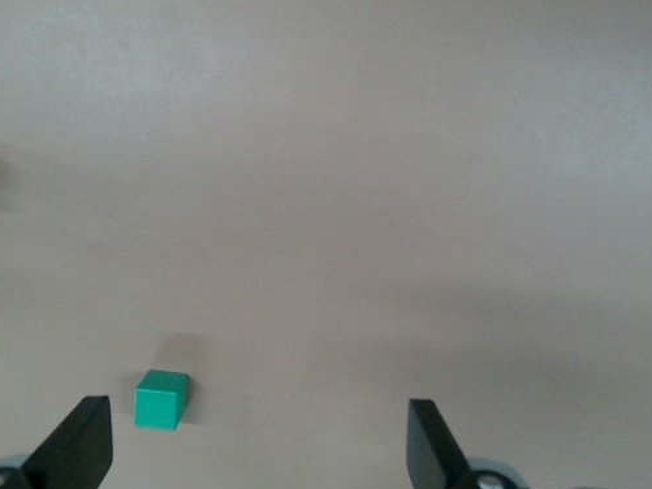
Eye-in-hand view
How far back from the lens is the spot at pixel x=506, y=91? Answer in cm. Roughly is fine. approximately 56 centimeters
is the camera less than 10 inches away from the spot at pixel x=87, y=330 no
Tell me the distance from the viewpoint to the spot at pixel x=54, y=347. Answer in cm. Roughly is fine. approximately 61 centimeters
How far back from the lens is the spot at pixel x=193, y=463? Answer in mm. approximately 641 millimeters
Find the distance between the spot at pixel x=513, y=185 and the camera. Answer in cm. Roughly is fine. approximately 58 centimeters
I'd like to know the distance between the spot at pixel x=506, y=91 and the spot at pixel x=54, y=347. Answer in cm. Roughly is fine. approximately 62 centimeters
